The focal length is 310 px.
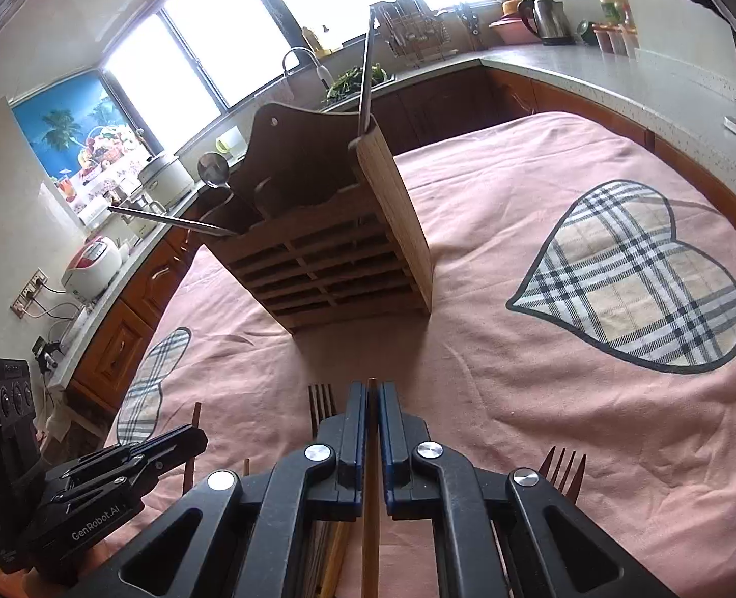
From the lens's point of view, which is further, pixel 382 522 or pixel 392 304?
pixel 392 304

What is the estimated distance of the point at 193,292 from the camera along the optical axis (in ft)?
1.61

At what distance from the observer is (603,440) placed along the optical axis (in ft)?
0.38

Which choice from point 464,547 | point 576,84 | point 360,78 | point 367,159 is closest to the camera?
point 464,547

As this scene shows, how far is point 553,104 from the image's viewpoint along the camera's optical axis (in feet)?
1.67

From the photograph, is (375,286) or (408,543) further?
(375,286)

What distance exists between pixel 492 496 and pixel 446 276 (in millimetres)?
208

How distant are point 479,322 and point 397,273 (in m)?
0.07

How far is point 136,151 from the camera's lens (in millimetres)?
1640

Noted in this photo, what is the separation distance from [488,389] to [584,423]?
64 millimetres

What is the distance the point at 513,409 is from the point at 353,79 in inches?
57.81

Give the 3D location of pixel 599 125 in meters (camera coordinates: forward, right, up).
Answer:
(0.308, 0.334, 0.255)

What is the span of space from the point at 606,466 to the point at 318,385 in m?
0.20

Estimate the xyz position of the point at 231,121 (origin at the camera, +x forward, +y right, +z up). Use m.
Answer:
(1.586, -0.842, 1.104)

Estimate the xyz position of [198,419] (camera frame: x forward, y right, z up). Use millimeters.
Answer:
(262, -168, -118)

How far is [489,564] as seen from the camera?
0.04 metres

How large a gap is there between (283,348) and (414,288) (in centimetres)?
13.9

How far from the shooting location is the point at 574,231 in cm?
21.6

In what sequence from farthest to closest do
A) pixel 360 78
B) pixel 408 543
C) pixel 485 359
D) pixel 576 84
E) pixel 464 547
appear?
pixel 360 78 → pixel 576 84 → pixel 485 359 → pixel 408 543 → pixel 464 547

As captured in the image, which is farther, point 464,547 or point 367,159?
point 367,159

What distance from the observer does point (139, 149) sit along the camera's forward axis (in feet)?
5.47

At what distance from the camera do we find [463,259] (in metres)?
0.26

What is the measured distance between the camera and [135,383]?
1.245ft
